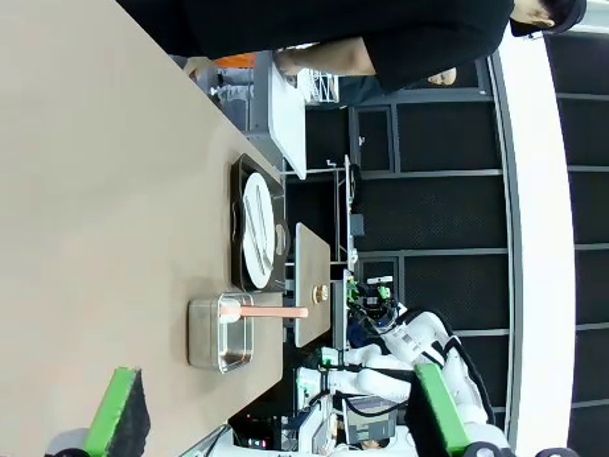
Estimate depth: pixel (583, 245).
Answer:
Around 370 cm
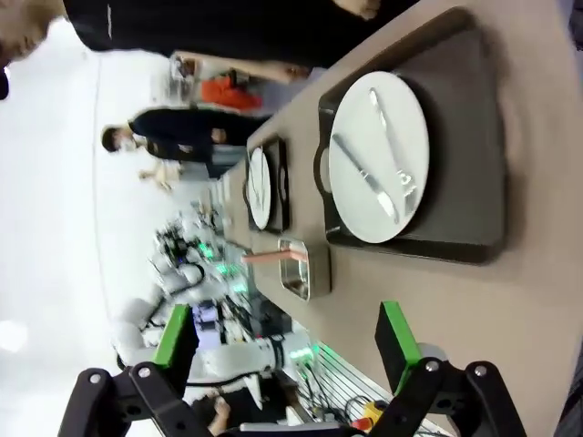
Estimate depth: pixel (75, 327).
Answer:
Around 361 cm
